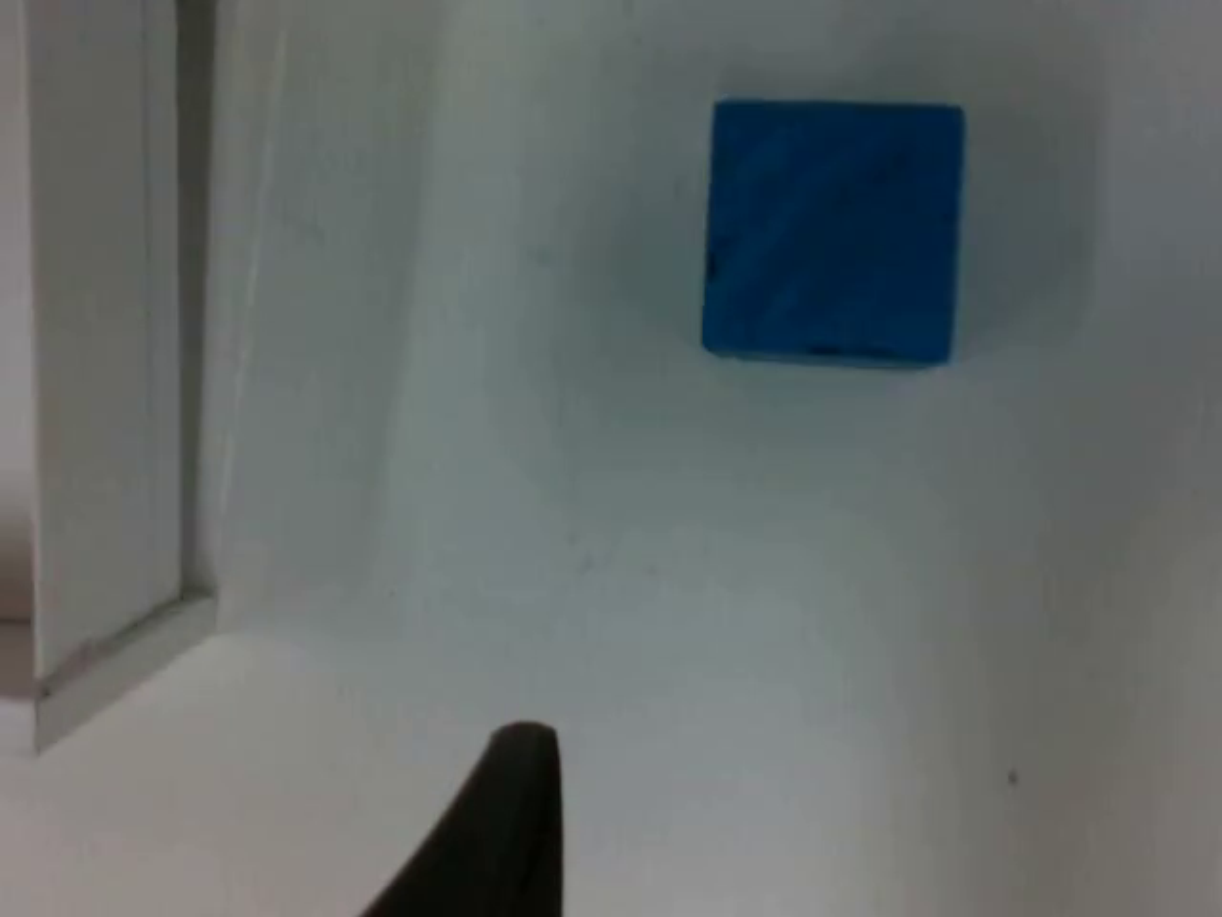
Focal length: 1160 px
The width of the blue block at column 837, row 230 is 50 millimetres.
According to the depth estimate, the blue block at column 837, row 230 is 234 millimetres from the camera.
